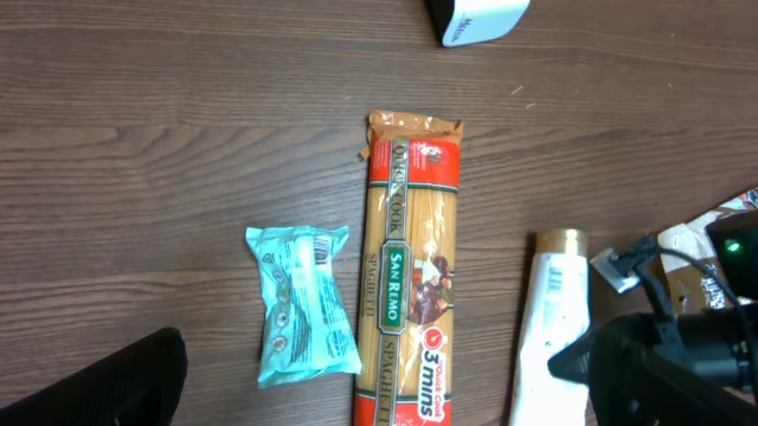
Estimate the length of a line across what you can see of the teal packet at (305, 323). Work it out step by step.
True size ≈ 12.3 cm
Opposite edges: (297, 227), (310, 378)
Size in the image = √((310 − 297)² + (378 − 227)²) = 152 px
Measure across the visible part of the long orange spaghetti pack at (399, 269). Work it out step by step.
True size ≈ 8.0 cm
Opposite edges: (363, 268), (453, 271)
Size in the image = √((453 − 363)² + (271 − 268)²) = 90 px
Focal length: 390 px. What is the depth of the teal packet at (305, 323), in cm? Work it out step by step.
Depth = focal length × true size ÷ size in the image = 390 × 12.3 ÷ 152 = 31.6 cm
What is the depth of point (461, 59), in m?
0.414
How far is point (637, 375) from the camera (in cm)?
7.4
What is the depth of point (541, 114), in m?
0.432
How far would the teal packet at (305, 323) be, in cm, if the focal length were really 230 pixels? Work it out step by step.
Depth = focal length × true size ÷ size in the image = 230 × 12.3 ÷ 152 = 18.6 cm
